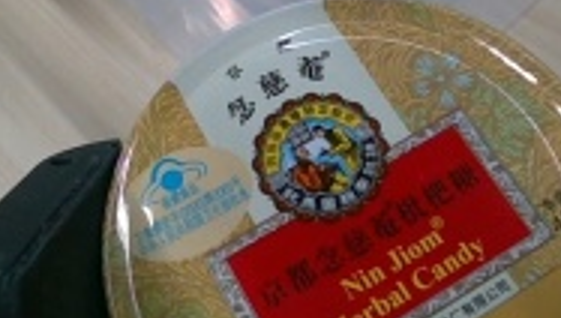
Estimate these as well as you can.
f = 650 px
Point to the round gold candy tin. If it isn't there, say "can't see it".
(373, 256)
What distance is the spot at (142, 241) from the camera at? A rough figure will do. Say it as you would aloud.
Seventy-four millimetres.
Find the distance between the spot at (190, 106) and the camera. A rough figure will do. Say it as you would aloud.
Seventy-eight millimetres.
